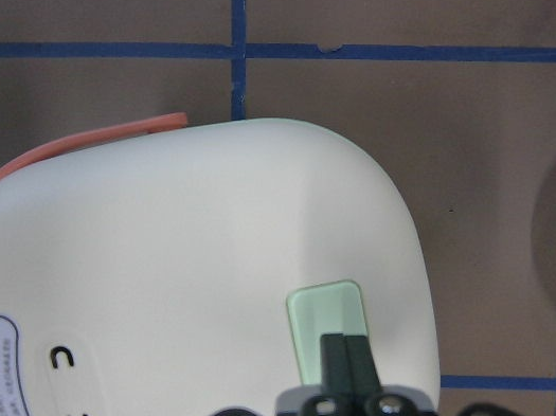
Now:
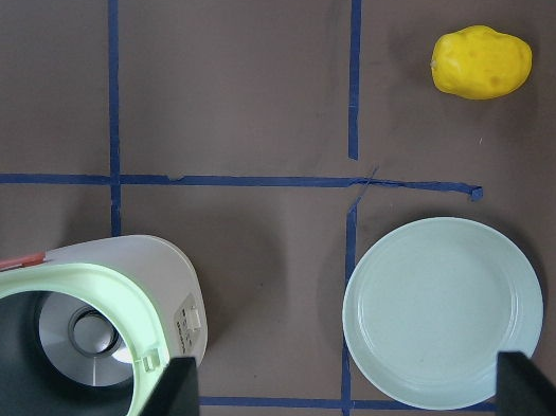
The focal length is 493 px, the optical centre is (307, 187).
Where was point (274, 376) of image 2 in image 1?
[464, 344]
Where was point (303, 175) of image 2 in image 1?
[522, 43]
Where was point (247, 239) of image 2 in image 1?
[433, 142]
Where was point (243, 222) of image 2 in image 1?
[428, 117]
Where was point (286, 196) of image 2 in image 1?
[495, 76]
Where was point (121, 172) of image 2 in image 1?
[248, 39]
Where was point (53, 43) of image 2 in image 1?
out of view
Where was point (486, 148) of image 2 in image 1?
out of view
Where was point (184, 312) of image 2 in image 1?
hidden
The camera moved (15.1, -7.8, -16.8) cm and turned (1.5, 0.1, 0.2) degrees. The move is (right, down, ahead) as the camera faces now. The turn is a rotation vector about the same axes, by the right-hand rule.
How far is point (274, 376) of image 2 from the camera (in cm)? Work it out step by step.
Match in image 1: (464, 344)
Lens distortion: small
Without the rotation = (464, 344) rotated by (-1.5, -0.1, -0.2) degrees = (465, 358)
Shift in x = 465 - 274 = 191 px
Pixels from centre = 465 - 307 = 158 px
Depth = (focal length * move right - pixels from centre * move ahead) / shift = (493 * 15.1 - 158 * (-16.8)) / 191 = (7444.3 - (-2654.4)) / 191 = 10098.7 / 191 = 52.9 cm
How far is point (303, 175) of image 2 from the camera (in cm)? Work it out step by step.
Match in image 1: (522, 43)
Lens distortion: small
Without the rotation = (522, 43) rotated by (-1.5, -0.1, -0.2) degrees = (519, 56)
Shift in x = 519 - 303 = 216 px
Pixels from centre = 519 - 307 = 212 px
Depth = (focal length * move right - pixels from centre * move ahead) / shift = (493 * 15.1 - 212 * (-16.8)) / 216 = (7444.3 - (-3561.6)) / 216 = 11005.9 / 216 = 51.0 cm
